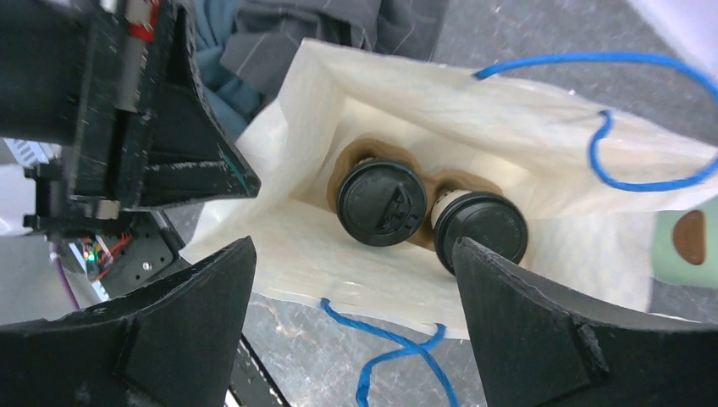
Could you estimate how far the dark grey cloth at (392,27) is from the camera in cm? Roughly is fine. Tell me briefly.
Answer: That's 48 cm.
Gripper needs to go left or right to reach the dark grey cloth at (392,27)? Tell me briefly.
Answer: Right, no doubt.
How far to the left or right of where the gripper is pointing is the teal cloth at (233,97) in cm? Roughly is fine. Tell me briefly.
Answer: 16 cm left to line up with the teal cloth at (233,97).
Question for the scene: gripper goes 7 cm ahead in its facing direction — is the black lid at (382,192) still beyond it? Reply YES or NO.
Answer: YES.
With respect to the gripper, is the black lid at (382,192) located on the left or on the right? Tell me briefly.
Answer: My answer: right.
Quick one: depth of the teal cloth at (233,97) in cm? Roughly is fine. Tell me briefly.
Answer: It's about 48 cm away.
